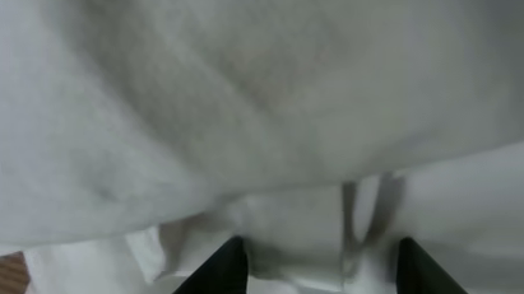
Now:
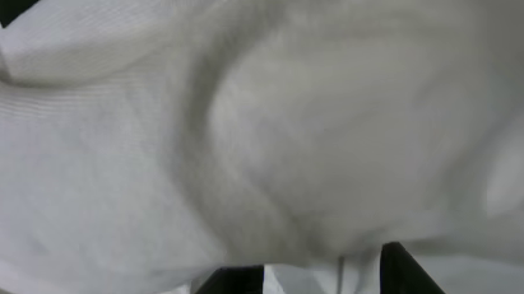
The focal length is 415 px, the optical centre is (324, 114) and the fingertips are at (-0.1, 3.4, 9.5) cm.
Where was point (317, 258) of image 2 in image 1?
[315, 181]
